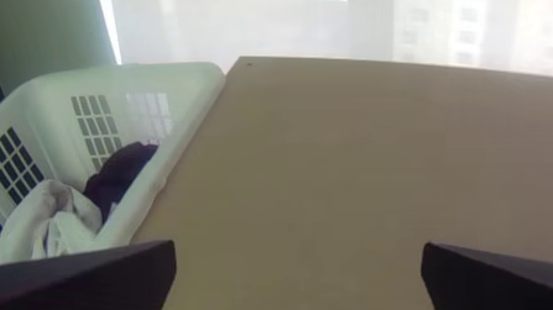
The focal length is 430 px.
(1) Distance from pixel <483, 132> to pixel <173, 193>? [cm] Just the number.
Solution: 31.9
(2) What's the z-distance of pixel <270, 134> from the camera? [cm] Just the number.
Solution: 45.1
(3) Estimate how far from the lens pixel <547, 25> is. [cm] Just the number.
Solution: 63.6
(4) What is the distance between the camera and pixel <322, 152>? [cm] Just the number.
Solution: 41.5
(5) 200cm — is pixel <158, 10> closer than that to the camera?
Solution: yes
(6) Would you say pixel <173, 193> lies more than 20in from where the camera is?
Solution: no
